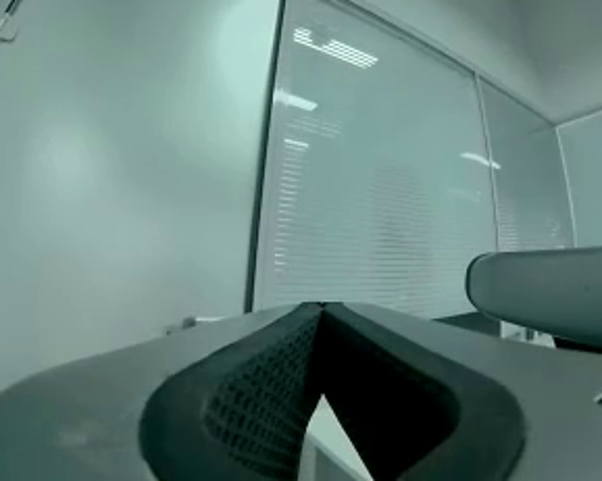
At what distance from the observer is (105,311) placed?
0.783 metres

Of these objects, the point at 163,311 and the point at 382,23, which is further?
the point at 382,23

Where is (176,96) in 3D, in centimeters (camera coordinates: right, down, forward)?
(-38.9, -42.1, 85.3)

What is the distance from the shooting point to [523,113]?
1.854 m

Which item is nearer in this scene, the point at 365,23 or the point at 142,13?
the point at 142,13

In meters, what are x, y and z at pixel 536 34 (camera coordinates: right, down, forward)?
(2.211, -1.762, 2.045)

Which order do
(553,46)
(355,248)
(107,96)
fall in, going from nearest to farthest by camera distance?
(107,96), (355,248), (553,46)

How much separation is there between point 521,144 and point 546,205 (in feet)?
1.609

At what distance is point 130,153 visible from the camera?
2.635 ft

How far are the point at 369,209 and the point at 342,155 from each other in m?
0.229

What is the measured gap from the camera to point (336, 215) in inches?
43.37

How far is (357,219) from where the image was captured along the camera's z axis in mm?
1140

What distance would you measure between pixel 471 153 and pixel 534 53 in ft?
5.952

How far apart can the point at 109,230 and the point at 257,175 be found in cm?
45.9

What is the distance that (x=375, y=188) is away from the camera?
1.187 metres

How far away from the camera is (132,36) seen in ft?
2.561

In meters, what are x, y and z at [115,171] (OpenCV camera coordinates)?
(-0.513, -0.167, 0.788)

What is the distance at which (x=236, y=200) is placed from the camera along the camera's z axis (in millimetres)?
943

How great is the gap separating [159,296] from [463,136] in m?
1.553

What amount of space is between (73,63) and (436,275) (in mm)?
1540

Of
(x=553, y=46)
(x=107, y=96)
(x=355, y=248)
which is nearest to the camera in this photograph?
(x=107, y=96)

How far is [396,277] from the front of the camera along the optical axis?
1223 millimetres

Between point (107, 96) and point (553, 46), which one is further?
point (553, 46)
